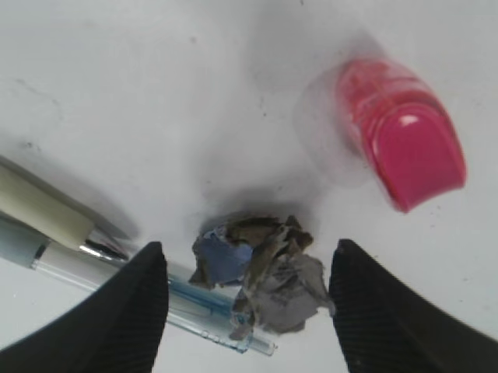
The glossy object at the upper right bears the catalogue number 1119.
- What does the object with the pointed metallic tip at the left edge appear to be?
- It appears to be a pen with a pale barrel.
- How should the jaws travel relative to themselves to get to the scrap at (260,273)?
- 4 mm right; 0 mm down; 10 mm back
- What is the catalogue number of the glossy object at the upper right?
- 1119
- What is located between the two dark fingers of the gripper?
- A crumpled brown and grey scrap
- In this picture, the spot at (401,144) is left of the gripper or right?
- Right
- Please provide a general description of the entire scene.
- Two dark gripper fingers extend over a pale surface, with a crumpled brown and grey piece of material between them. Slender pen-like objects lie at the lower left, one of them bluish and translucent. A glossy pinkish-red object with a translucent part rests at the upper right.
